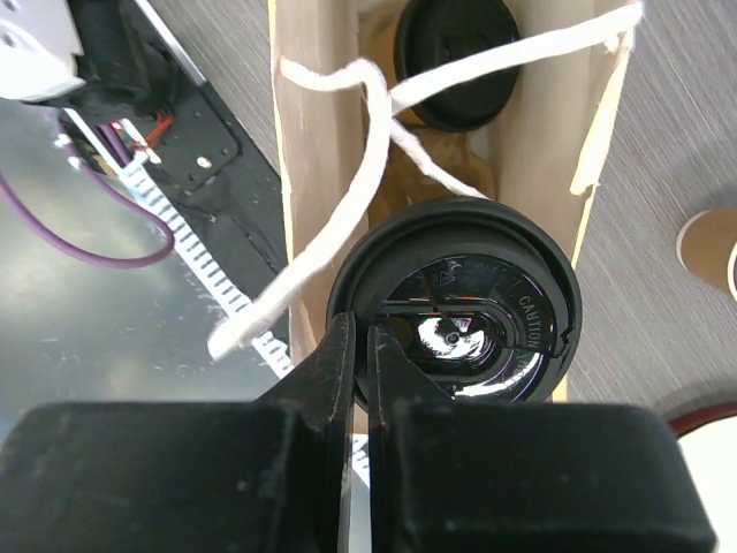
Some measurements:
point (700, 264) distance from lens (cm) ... 37.0
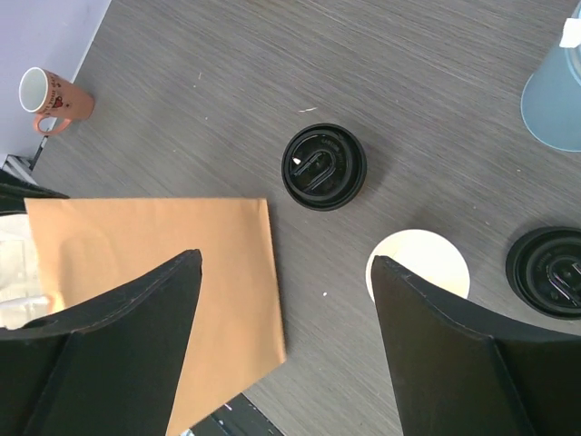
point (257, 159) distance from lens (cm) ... 49.4
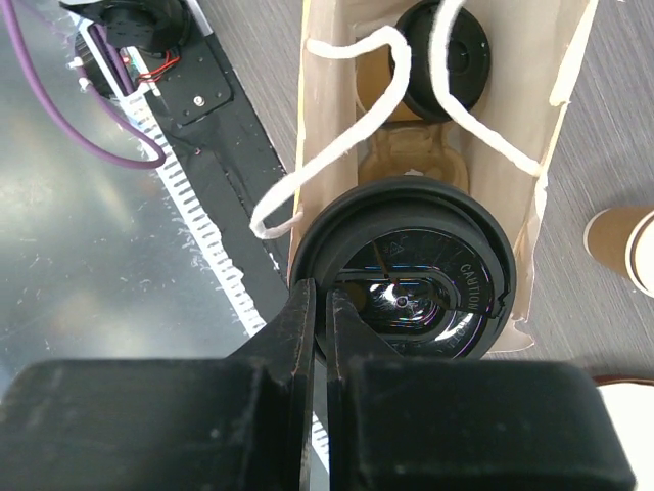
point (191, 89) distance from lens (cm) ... 42.5
